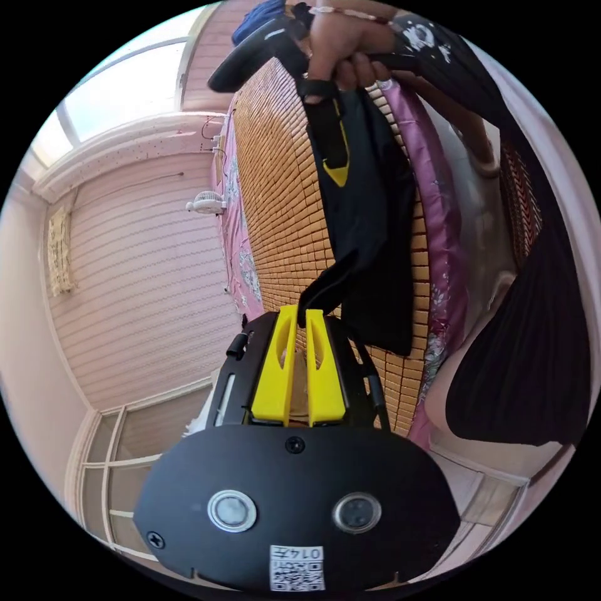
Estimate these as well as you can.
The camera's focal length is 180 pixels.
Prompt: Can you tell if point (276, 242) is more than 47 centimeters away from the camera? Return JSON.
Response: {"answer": true}

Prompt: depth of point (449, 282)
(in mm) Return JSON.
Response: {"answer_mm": 222}

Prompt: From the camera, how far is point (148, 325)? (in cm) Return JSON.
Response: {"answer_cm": 150.2}

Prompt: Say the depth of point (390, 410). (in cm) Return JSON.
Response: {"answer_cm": 37.4}

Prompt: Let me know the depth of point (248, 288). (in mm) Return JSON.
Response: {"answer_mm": 1201}

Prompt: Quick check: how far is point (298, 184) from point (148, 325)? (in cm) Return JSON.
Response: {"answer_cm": 208.0}

